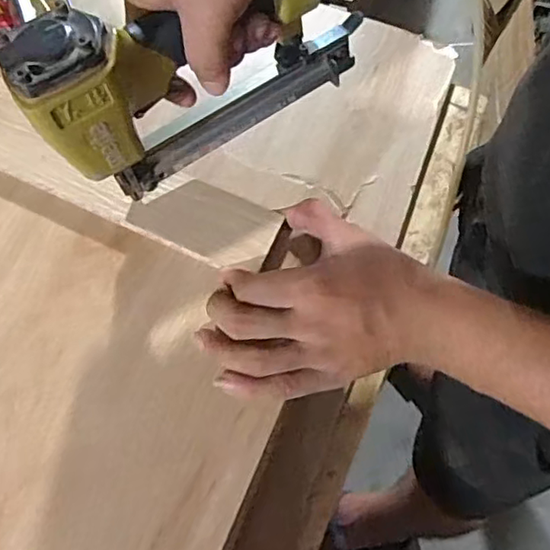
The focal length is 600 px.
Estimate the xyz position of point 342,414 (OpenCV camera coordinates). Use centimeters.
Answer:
(5.8, 11.2, 55.6)

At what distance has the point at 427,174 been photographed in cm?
63.8

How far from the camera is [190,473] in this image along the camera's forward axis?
16.90 inches

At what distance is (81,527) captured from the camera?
42.0 cm

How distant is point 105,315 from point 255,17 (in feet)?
0.79

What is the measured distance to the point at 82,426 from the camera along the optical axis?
437 millimetres

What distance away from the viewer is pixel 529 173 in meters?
0.40

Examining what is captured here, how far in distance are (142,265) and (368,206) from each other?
0.26m

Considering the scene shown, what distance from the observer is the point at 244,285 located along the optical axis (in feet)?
1.37

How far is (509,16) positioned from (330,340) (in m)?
1.21

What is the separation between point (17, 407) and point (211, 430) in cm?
13.6

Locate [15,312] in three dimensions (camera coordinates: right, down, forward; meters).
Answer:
(-0.193, 0.022, 0.461)

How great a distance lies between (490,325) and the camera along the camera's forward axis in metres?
0.40

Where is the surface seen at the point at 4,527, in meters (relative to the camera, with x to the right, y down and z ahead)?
(-0.171, 0.151, 0.420)

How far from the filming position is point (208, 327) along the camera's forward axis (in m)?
0.45

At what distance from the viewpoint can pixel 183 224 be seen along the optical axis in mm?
466

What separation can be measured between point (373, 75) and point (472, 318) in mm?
375

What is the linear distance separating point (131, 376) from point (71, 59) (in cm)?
23.1
